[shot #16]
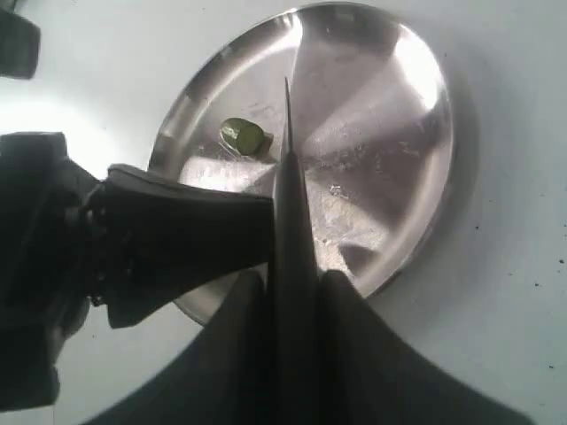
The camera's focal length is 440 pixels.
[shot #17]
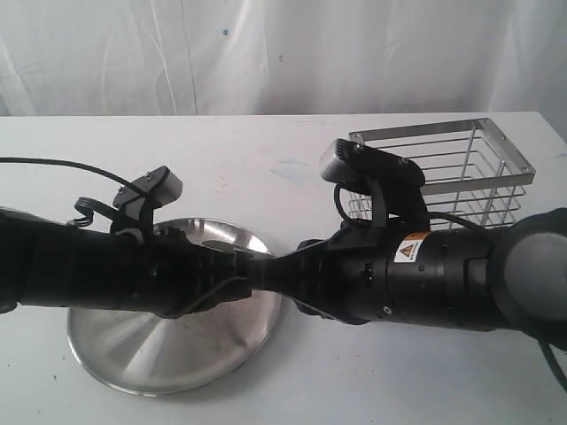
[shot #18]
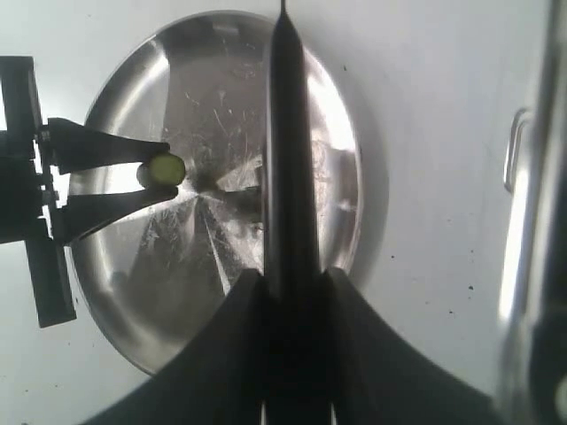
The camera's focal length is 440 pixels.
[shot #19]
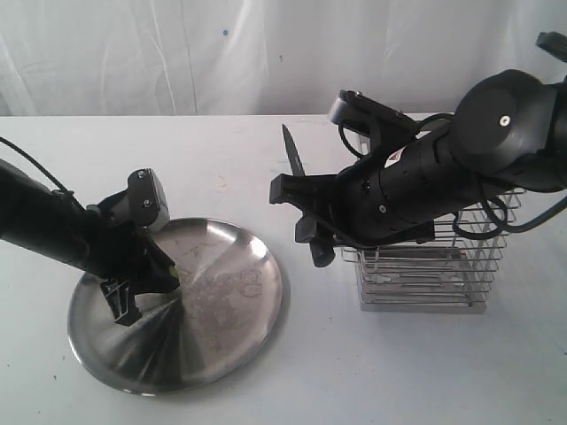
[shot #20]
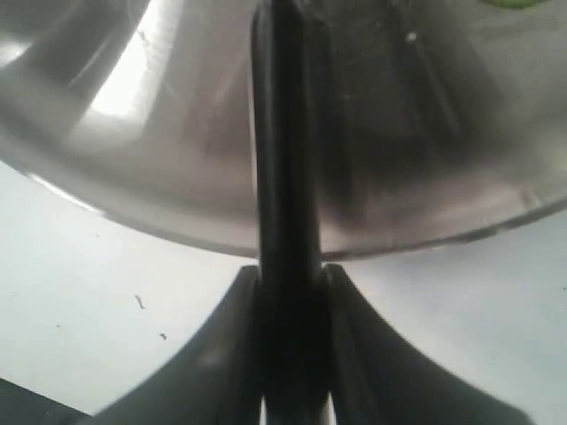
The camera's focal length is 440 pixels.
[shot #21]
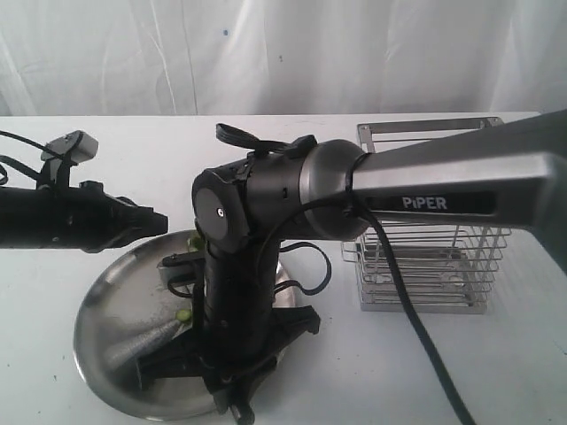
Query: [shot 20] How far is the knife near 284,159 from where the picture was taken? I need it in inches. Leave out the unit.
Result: 4
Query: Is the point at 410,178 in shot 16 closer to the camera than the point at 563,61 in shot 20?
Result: no
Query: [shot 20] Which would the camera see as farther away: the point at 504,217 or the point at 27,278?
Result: point at 27,278
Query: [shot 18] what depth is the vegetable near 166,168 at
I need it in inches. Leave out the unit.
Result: 13
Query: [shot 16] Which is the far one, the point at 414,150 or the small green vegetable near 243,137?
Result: small green vegetable near 243,137
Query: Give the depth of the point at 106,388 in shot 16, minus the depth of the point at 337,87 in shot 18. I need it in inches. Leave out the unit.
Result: 3
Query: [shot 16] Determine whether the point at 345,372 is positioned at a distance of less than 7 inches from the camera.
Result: yes
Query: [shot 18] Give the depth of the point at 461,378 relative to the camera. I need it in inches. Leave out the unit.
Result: 9
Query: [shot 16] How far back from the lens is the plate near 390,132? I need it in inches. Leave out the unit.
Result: 12
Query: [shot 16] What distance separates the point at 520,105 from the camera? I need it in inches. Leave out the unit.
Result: 10
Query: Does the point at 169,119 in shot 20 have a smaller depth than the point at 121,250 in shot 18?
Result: yes
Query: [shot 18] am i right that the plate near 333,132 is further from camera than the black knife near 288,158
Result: yes
